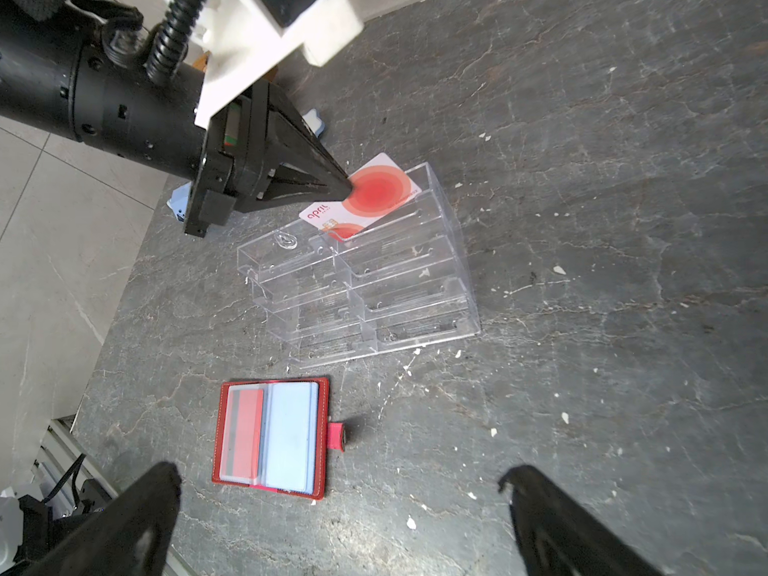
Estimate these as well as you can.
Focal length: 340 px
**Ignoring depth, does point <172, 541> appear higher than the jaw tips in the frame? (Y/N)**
N.

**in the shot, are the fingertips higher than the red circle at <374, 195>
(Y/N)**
N.

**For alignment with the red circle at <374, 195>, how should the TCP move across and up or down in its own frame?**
1.0 in to the right, 1.1 in up.

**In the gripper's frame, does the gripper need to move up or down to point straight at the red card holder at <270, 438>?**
Down.

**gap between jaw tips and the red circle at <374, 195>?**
~7.9 in.

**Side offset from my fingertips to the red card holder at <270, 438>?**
3.1 in to the left.

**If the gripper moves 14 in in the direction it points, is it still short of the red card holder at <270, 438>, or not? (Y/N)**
N.

